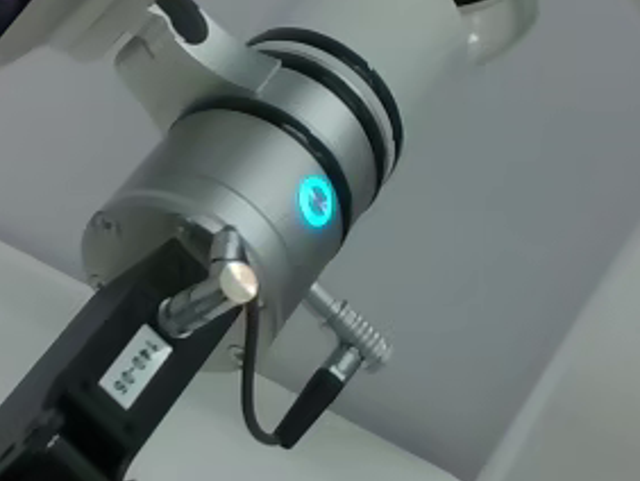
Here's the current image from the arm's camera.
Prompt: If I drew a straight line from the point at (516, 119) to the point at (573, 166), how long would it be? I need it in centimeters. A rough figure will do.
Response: Roughly 4cm.

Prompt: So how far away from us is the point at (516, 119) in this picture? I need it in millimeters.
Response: 773mm or so.

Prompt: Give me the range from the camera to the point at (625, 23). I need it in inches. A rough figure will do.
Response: Looks like 30in.

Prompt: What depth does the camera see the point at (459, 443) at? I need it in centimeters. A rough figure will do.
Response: Its depth is about 82cm.

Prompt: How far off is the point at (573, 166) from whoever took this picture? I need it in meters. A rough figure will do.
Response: That's 0.78m.

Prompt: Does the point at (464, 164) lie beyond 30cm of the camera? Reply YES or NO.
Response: YES.

